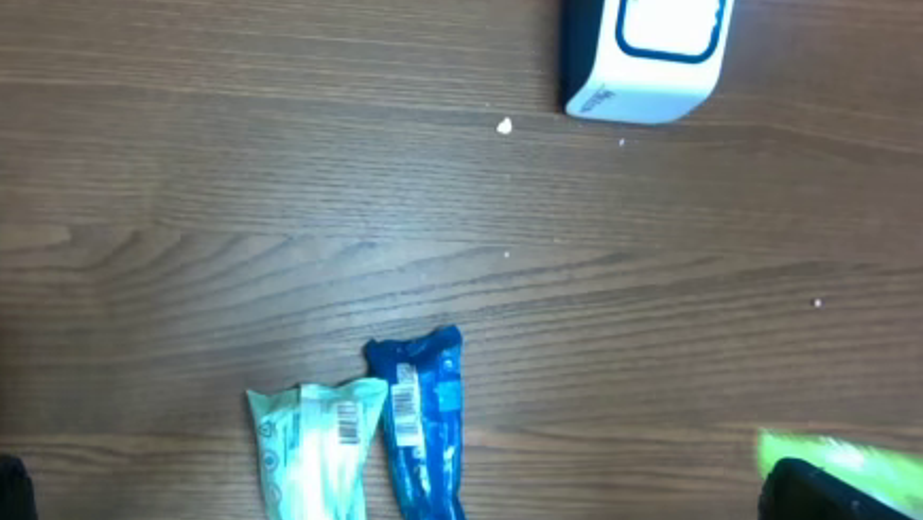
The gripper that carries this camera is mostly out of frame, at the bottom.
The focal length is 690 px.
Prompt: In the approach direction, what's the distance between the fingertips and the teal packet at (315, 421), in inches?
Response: Approximately 9.6 in

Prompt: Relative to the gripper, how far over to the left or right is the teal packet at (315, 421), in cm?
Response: Left 4.2 cm

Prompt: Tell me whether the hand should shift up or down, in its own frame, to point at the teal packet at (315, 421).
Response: Down

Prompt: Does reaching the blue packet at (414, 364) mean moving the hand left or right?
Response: Right

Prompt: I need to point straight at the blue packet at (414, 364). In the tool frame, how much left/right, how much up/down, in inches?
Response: Right 0.7 in, down 6.9 in

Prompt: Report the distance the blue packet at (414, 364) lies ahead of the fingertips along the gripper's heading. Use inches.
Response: Approximately 11.0 in

